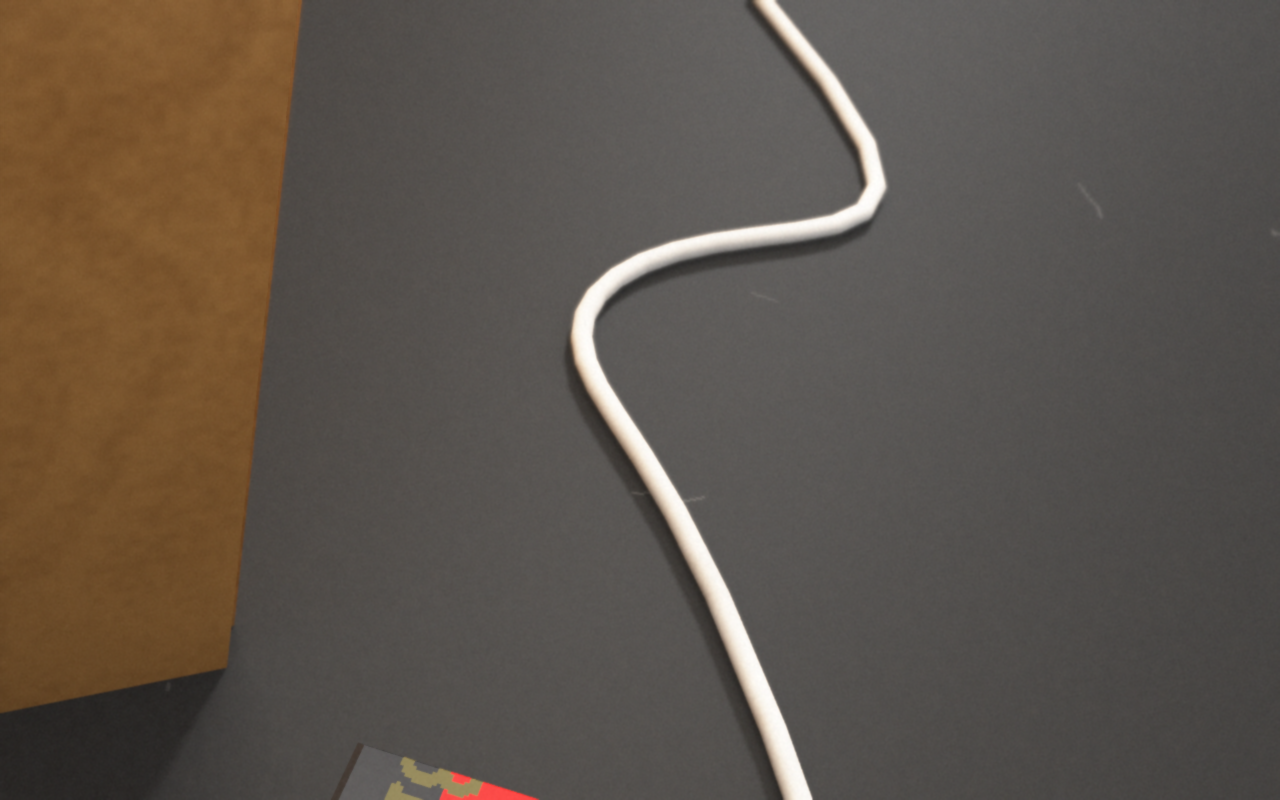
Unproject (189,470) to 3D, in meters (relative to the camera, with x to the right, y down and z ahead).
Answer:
(-0.058, 0.009, 0.254)

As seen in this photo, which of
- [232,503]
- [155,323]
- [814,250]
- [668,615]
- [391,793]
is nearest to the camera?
[391,793]

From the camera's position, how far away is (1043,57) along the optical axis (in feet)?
1.628

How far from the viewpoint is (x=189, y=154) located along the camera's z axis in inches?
8.80

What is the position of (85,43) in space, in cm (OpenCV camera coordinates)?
(-5.9, -3.8, 20.9)

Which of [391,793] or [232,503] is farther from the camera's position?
[232,503]

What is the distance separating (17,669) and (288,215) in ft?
0.435

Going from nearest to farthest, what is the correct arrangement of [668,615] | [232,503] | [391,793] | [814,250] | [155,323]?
1. [391,793]
2. [155,323]
3. [232,503]
4. [668,615]
5. [814,250]

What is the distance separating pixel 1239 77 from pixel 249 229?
1.145 feet

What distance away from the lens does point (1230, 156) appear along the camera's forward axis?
1.555 ft

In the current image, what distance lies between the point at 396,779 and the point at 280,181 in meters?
0.089

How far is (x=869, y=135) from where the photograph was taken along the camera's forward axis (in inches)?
17.22

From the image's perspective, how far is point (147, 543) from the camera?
10.19 inches

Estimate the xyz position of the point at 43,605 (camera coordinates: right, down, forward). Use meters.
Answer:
(-0.078, 0.027, 0.257)

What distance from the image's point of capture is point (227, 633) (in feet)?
0.908

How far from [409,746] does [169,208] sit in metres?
0.089

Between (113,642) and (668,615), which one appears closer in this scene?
(113,642)

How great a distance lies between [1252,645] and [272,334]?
176 millimetres

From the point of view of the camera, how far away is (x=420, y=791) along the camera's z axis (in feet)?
0.591

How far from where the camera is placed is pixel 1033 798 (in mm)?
293

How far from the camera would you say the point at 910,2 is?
0.506 m

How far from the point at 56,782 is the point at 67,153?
9.0 cm

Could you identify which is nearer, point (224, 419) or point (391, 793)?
point (391, 793)
